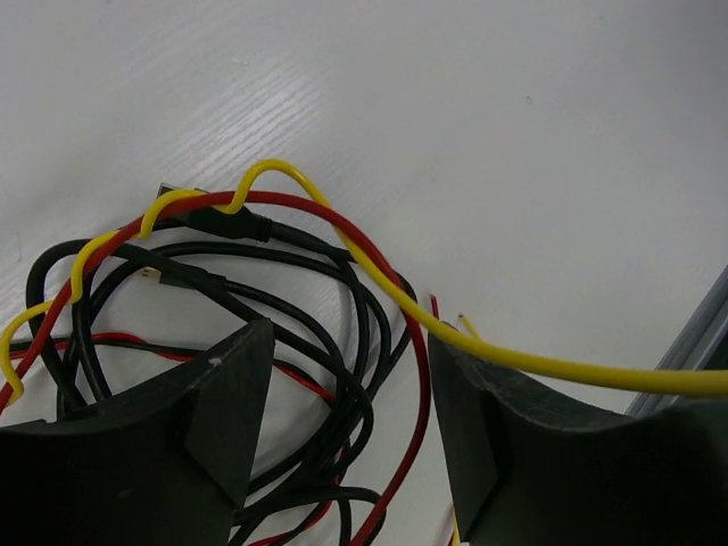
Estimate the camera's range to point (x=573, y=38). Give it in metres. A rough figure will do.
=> 0.29 m
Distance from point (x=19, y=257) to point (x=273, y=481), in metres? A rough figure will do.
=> 0.15 m
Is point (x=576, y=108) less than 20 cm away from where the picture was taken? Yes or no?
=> No
